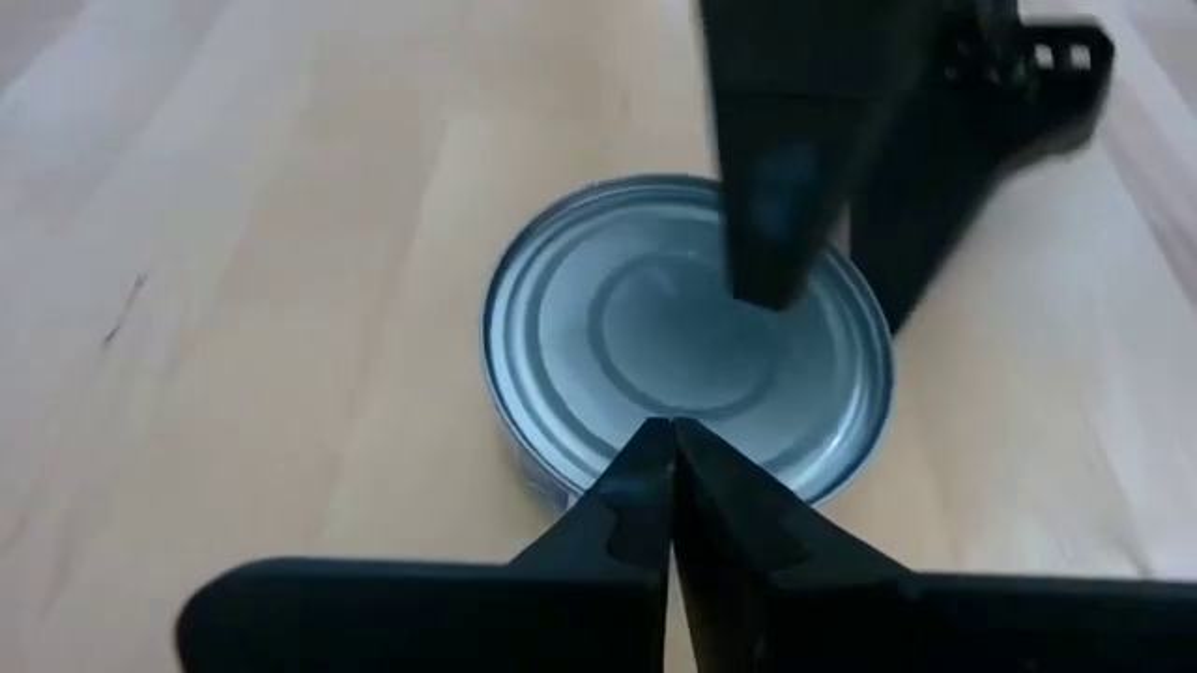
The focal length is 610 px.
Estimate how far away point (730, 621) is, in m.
0.07
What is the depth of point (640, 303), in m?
0.13
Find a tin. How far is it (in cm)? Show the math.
Position in the image: (625, 343)
Edge pixels: (483, 343), (889, 337)
Apparent size = sqrt((889 - 483)^2 + (343 - 337)^2) = 406 px
Actual size ≈ 8.4 cm
Distance from the camera = focal length * actual size / apparent size = 610 * 8.4 / 406 = 12.6 cm
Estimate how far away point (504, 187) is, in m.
0.18
